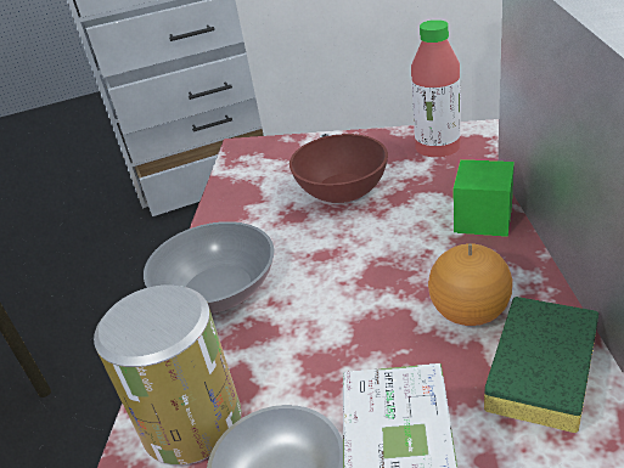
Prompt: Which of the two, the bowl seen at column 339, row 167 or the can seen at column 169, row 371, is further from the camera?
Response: bowl

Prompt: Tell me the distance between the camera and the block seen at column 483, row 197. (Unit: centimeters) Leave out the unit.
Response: 61.7

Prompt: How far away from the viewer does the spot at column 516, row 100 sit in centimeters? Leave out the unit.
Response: 63.1

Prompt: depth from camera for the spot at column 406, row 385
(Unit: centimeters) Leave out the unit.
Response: 41.6

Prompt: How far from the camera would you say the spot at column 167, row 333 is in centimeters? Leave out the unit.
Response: 43.2

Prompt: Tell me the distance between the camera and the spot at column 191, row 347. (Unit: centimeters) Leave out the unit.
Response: 42.8

